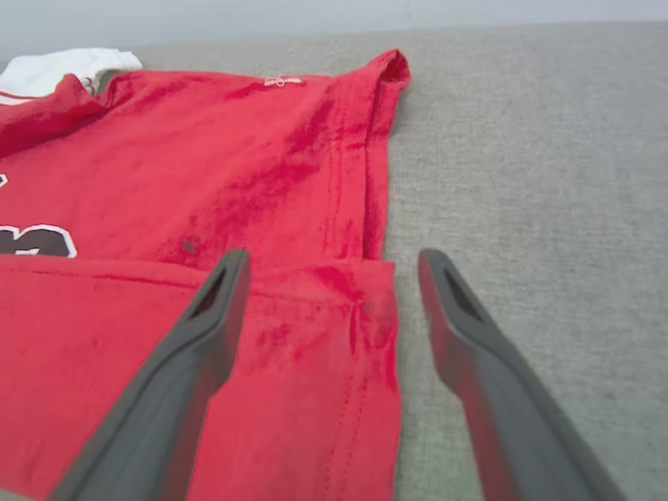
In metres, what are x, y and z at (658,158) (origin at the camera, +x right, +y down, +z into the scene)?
(0.148, -0.042, 0.193)

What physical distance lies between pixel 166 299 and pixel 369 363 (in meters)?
0.085

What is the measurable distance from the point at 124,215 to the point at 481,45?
0.812ft

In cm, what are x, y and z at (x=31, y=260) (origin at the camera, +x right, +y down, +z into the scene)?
(-13.9, 0.5, 19.4)

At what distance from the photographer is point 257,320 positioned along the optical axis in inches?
6.36

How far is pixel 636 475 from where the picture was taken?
0.406 feet

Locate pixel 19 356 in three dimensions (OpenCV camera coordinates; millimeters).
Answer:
(-125, 42, 166)

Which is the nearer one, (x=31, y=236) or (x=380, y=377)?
(x=380, y=377)

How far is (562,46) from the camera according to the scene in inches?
10.55

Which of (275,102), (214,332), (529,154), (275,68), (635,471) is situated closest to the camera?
(214,332)

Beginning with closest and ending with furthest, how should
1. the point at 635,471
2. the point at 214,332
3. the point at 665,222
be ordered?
the point at 214,332
the point at 635,471
the point at 665,222

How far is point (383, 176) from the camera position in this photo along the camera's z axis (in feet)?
0.661

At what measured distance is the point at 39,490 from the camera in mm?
140

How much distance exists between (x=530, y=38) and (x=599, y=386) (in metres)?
0.237

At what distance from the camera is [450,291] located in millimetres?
93

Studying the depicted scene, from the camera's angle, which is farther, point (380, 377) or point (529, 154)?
point (529, 154)

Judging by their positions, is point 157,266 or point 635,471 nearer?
point 635,471

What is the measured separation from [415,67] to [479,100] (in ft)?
0.181

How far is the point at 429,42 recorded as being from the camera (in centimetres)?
29.9

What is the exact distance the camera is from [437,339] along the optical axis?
90mm

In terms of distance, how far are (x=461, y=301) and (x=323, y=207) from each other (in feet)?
0.361

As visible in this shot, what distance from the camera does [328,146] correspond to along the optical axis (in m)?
0.212

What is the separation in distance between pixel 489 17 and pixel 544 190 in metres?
0.333
